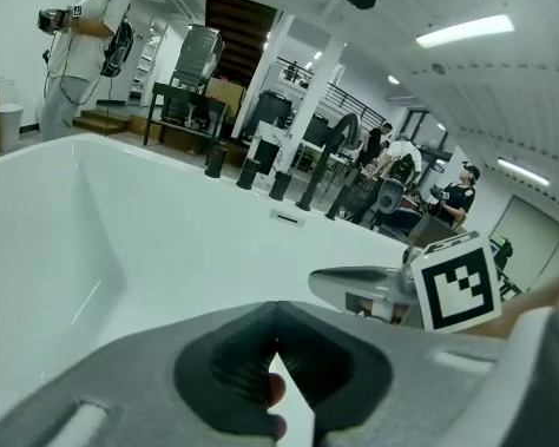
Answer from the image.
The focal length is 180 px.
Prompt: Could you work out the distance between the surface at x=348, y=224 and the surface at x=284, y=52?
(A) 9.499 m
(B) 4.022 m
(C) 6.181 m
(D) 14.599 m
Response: (A) 9.499 m

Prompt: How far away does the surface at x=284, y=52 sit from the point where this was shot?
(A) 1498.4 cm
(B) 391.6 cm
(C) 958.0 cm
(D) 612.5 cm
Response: (D) 612.5 cm

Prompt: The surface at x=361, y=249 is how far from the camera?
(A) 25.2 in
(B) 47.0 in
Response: (A) 25.2 in

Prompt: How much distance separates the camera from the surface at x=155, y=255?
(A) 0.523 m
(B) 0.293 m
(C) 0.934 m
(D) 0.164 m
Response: (A) 0.523 m

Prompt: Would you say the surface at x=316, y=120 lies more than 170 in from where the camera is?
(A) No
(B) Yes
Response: (A) No

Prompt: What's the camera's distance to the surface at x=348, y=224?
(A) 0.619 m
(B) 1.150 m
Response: (A) 0.619 m

